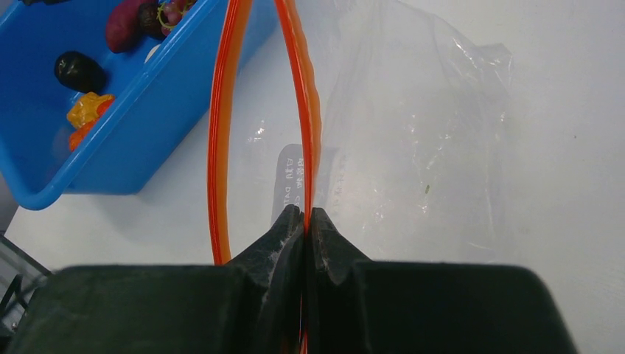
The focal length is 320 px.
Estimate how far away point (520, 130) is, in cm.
30.3
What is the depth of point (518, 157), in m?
0.299
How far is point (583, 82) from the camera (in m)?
0.295
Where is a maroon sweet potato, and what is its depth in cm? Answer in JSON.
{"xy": [122, 32], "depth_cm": 48.1}
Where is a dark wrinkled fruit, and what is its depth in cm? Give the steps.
Location: (79, 73)
Endpoints: (72, 89), (88, 56)
Size in pixels = √((88 - 72)² + (89 - 56)²) = 37 px
Physical size ≈ 5.7 cm
Depth = focal length · physical size / size in pixels = 320 · 5.7 / 37 = 49.3 cm
